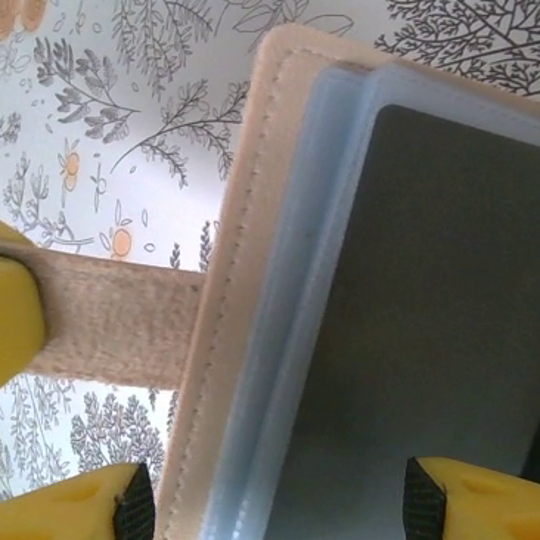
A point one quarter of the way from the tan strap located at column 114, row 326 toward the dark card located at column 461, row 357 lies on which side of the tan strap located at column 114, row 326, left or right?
right
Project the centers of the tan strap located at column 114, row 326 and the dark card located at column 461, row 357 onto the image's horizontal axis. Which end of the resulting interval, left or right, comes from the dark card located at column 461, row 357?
right
